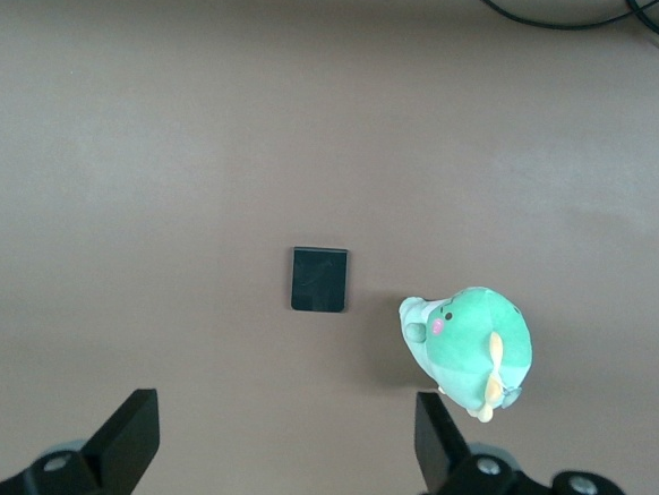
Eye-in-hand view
Tell me if point column 46, row 33 is nearer to the camera than 78 centimeters. Return JSON.
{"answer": true}

Quick sanity check: point column 414, row 487 more than 40 centimeters out from the camera? Return JSON.
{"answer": true}

Please report the distance between the lens and point column 498, row 168. (in centimeters) Return JSON.
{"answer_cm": 58.9}

Given point column 190, row 5 and point column 93, row 486, return the one closer to the camera. Return JSON.
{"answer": "point column 93, row 486"}

How far is point column 271, row 272 from where the picture was taken, in centimeters? Return JSON.
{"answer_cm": 59.4}

